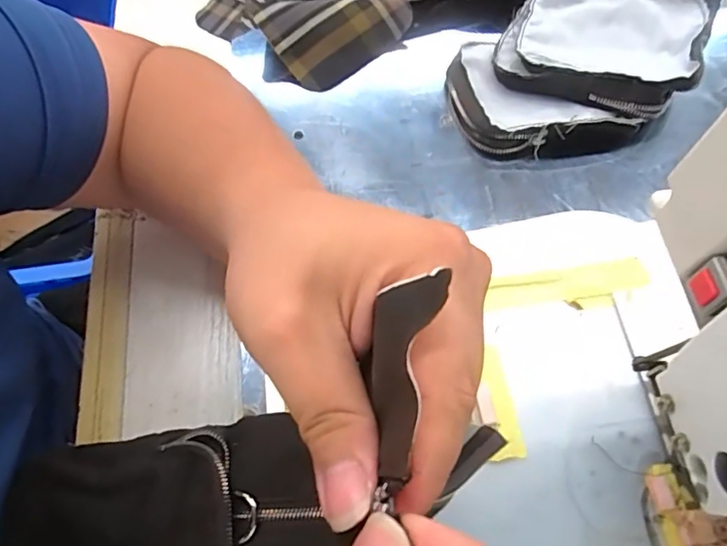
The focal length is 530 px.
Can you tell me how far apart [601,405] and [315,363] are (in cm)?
24.8

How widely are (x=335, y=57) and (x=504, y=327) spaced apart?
267mm

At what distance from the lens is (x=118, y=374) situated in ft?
1.22

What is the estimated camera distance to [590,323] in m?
0.36

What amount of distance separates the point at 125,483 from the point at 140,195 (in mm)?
180

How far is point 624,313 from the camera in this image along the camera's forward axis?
35.9cm

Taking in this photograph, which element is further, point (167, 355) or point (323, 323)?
point (167, 355)

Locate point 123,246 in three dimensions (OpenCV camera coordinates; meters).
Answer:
(-0.184, -0.019, 0.411)

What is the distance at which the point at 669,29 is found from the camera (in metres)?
0.42

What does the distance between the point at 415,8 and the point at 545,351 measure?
0.32 meters

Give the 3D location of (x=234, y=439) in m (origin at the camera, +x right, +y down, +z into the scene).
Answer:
(-0.082, 0.106, 0.332)

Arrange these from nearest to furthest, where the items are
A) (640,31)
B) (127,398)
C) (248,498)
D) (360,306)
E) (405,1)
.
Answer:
1. (360,306)
2. (248,498)
3. (127,398)
4. (640,31)
5. (405,1)

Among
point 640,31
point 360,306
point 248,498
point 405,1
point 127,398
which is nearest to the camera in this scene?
point 360,306

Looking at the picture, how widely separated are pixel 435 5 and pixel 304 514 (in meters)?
0.42

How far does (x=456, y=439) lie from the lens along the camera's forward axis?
0.14 m

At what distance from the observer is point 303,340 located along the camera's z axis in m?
0.16

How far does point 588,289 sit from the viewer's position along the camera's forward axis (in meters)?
0.36

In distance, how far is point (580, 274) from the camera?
0.37 metres

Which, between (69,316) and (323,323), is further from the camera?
(69,316)

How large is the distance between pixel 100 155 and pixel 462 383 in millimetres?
287

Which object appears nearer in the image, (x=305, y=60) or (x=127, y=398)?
(x=127, y=398)

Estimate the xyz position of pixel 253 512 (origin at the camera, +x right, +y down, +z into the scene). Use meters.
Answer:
(-0.064, 0.140, 0.303)

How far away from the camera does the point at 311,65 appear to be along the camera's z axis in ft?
1.48
